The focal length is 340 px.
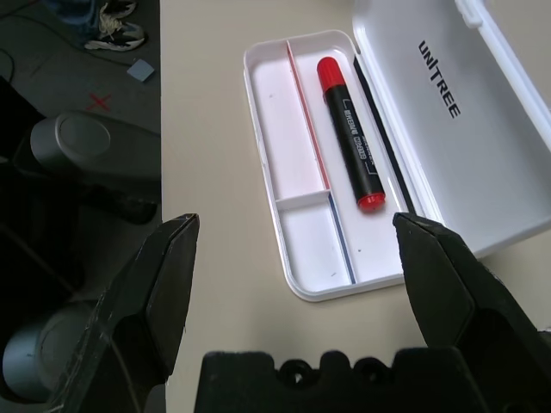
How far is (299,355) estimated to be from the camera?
0.628ft

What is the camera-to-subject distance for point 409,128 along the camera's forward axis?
0.722 feet

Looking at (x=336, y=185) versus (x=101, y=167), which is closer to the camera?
(x=336, y=185)

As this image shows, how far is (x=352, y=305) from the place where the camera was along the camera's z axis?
201 mm

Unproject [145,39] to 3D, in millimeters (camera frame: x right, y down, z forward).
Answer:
(-480, -649, 1309)

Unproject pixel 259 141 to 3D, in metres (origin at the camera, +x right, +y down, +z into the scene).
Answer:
(-0.007, -0.045, 0.236)

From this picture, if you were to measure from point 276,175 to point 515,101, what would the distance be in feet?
0.448

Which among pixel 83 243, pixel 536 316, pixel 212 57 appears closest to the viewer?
pixel 536 316

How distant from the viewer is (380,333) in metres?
0.193

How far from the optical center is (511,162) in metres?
0.145

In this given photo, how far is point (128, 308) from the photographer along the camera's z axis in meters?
0.075

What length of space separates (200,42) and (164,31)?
3.7 centimetres

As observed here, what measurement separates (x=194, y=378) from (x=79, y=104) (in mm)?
1279

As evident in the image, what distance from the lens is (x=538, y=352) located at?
0.065m

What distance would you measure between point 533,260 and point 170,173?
0.793 feet

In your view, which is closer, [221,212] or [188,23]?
[221,212]

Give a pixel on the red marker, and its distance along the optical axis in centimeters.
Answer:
(349, 132), 22.9 centimeters

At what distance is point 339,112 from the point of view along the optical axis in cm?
23.7
